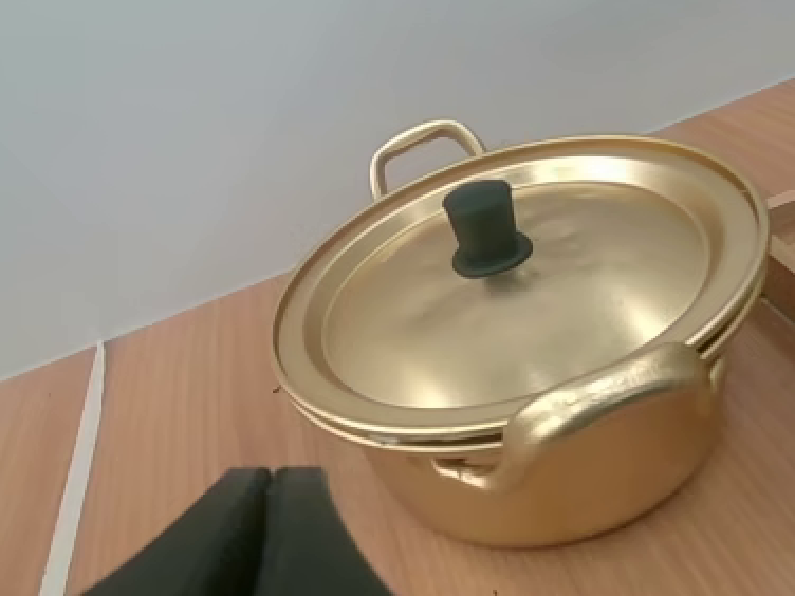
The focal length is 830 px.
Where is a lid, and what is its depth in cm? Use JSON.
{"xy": [455, 303], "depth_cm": 27.0}
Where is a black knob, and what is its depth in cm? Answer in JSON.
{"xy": [478, 208], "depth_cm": 26.5}
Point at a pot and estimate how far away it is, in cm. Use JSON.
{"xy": [516, 326], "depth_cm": 25.1}
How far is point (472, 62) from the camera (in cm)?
45.5
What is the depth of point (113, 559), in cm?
33.9
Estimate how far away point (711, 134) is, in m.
0.464
